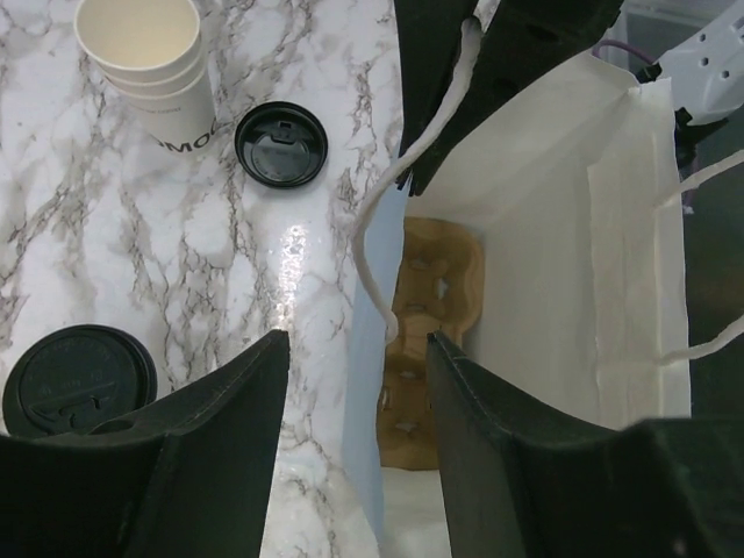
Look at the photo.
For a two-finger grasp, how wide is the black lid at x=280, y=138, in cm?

9.2 centimeters

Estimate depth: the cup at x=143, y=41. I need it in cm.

36.5 centimeters

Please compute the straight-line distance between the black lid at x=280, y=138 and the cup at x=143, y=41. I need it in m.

0.147 meters

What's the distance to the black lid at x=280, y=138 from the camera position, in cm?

47.1 centimeters

